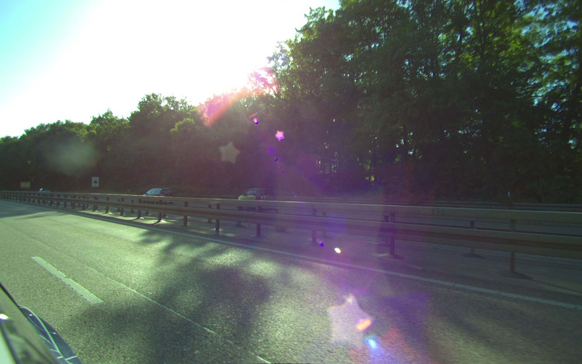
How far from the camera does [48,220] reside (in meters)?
14.1

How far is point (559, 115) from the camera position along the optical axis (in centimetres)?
1936

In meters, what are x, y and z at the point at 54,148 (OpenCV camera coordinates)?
(-56.71, -7.63, 73.88)

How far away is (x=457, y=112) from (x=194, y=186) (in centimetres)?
3301

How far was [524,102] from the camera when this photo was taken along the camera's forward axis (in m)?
18.5

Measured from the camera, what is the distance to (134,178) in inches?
2005

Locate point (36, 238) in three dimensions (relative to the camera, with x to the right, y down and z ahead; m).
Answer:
(-7.47, 1.66, 9.02)

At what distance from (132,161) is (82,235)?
143 feet

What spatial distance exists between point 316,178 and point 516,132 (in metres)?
15.6

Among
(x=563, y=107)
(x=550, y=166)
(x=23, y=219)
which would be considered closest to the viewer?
(x=23, y=219)

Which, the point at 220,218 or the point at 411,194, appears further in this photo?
the point at 411,194

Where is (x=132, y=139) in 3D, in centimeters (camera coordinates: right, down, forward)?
(-3254, -847, 6387)

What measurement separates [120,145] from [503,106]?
6284 centimetres

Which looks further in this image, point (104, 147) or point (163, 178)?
point (104, 147)

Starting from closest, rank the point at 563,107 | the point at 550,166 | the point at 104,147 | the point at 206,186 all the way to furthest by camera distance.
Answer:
the point at 550,166, the point at 563,107, the point at 206,186, the point at 104,147

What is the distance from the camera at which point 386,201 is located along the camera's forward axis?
2050 cm

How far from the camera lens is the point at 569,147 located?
17763 mm

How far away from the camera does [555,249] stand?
14.3 ft

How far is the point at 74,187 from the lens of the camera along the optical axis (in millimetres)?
70142

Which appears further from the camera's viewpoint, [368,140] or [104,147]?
[104,147]

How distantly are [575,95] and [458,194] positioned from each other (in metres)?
11.6

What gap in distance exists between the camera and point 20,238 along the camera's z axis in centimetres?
907

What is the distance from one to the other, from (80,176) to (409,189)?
233 feet
